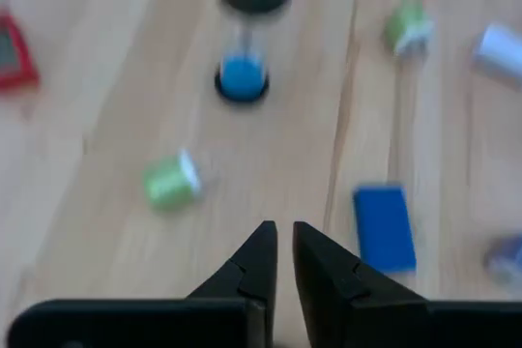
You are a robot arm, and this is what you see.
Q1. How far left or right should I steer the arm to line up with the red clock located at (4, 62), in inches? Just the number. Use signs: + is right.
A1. -7.8

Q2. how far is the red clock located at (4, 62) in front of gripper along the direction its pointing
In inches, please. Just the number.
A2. 5.9

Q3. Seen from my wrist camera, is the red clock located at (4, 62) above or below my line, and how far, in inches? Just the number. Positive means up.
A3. 2.3

